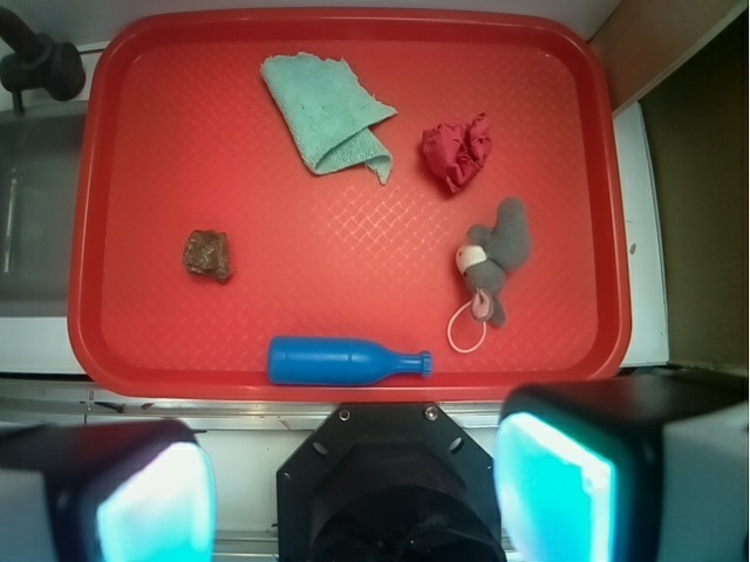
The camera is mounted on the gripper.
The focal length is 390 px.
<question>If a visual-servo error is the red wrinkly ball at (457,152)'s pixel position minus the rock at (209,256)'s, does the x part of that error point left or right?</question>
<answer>right</answer>
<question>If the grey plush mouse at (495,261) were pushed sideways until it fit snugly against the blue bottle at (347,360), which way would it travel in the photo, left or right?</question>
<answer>left</answer>
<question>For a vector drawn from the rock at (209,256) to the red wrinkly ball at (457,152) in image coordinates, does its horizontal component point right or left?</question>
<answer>right</answer>
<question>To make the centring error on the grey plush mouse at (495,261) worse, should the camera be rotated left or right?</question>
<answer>left</answer>
